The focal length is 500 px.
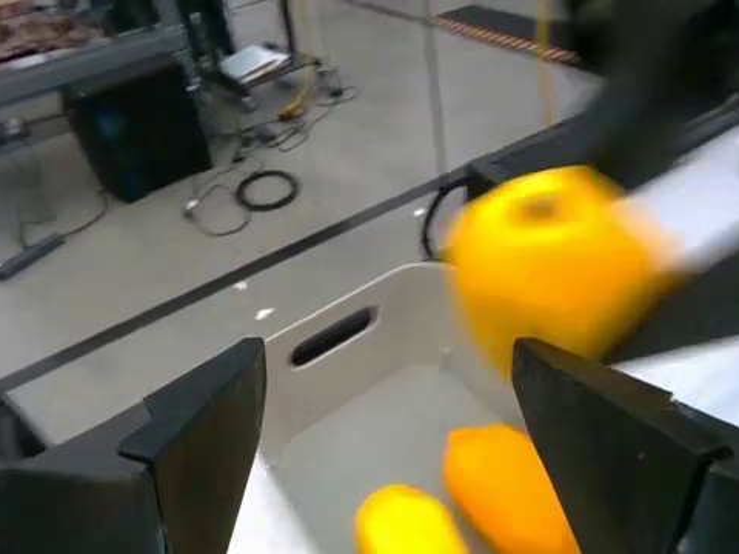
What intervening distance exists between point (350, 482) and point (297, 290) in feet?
4.677

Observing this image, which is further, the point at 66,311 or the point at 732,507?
the point at 66,311

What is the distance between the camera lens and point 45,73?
2071 mm

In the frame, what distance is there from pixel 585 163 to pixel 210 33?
310.9 cm

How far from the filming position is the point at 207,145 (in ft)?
7.624

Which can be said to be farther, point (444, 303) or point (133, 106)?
point (133, 106)

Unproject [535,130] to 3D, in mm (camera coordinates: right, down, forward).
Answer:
(763, -681, 2354)

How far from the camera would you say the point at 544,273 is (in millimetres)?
120

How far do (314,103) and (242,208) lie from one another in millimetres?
1022

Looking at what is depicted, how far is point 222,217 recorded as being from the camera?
2.061 m

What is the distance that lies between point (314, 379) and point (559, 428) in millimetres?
210

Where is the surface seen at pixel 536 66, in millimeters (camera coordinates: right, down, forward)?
(952, -1204, 2911)

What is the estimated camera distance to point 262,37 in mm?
3405

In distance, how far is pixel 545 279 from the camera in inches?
4.73

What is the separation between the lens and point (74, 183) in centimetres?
239.7

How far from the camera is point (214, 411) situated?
74 mm

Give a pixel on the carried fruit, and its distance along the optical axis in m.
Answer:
(548,263), 0.120 m

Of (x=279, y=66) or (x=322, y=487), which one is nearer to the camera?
(x=322, y=487)
